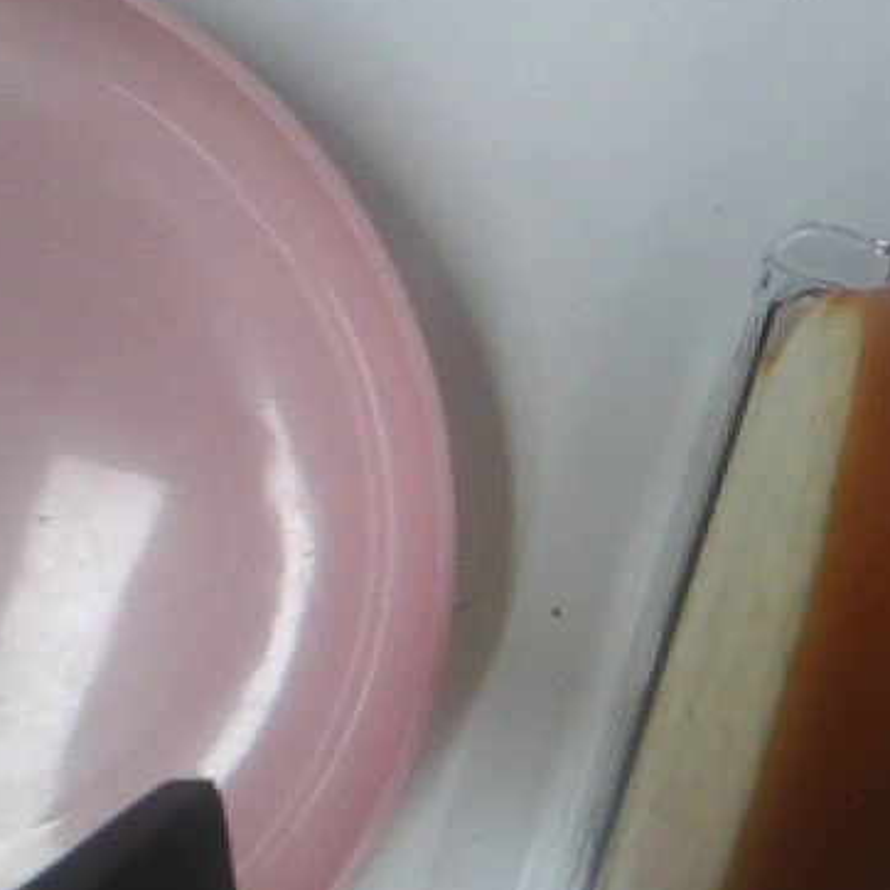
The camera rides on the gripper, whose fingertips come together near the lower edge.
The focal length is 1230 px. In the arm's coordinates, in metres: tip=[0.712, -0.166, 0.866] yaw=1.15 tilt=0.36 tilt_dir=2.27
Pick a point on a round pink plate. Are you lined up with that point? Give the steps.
Round pink plate: at (151, 517)
Spot straight below the gripper: (516, 668)
Offset right in the image ≈ -0.064 m
Offset up in the image ≈ 0.030 m
Image right, in the arm's axes = (cos(yaw), sin(yaw)) = (cos(1.15), sin(1.15)) = (0.408, 0.913)
Image up, in the arm's axes = (-sin(yaw), cos(yaw)) = (-0.913, 0.408)
Move = offset right × image right + offset up × image up = -0.064 × (0.408, 0.913) + 0.030 × (-0.913, 0.408) = (-0.054, -0.046) m
Target = tip + move = (0.712, -0.166) + (-0.054, -0.046) = (0.658, -0.212) m
Length of the move = √((-0.054)² + (-0.046)²) = 0.071 m
Lined up (within 0.02 m)? 0.071 ≥ 0.02, so no
